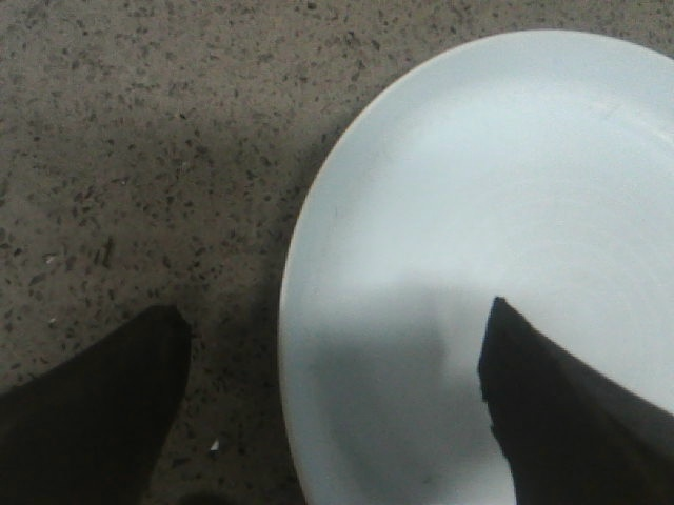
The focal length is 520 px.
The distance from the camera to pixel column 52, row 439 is 6.9 cm.
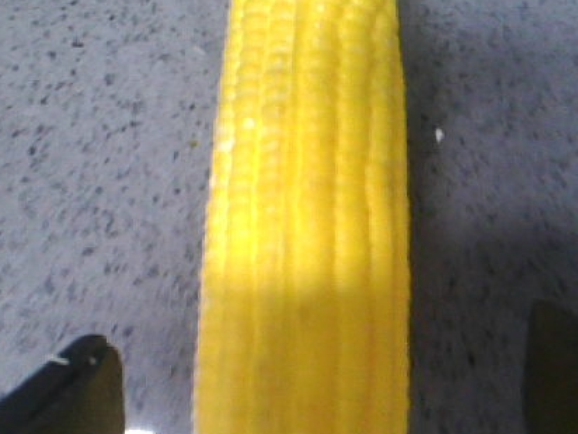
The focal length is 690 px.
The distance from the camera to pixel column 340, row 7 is 16.5 cm.
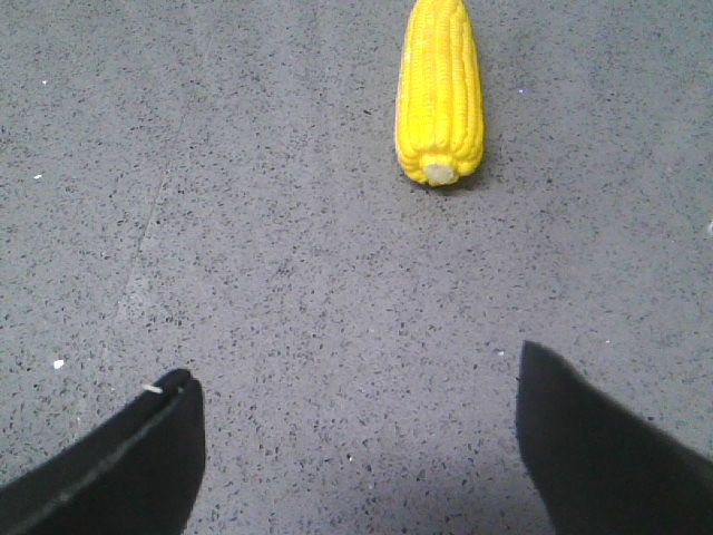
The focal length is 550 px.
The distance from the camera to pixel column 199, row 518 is 23.4 cm.
